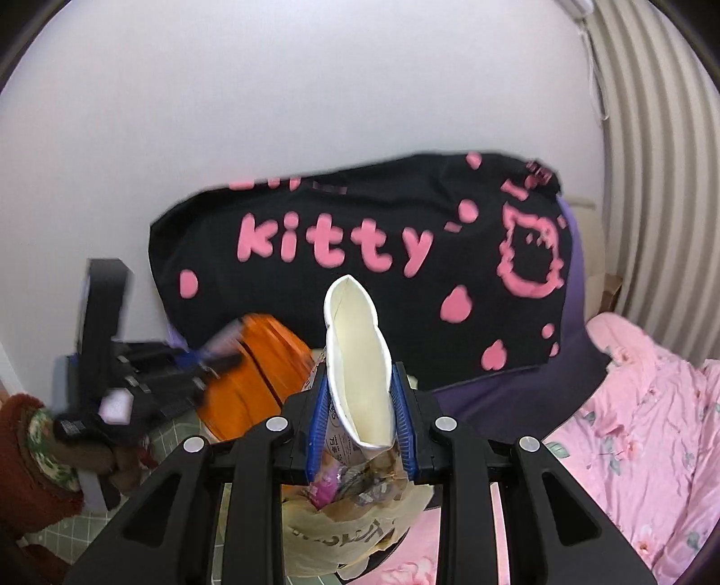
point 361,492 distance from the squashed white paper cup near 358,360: 14 centimetres
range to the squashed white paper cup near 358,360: 12 centimetres
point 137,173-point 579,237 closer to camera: point 137,173
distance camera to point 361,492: 18 centimetres
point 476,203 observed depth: 48 centimetres
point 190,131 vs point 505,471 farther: point 190,131
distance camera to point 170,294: 33 centimetres
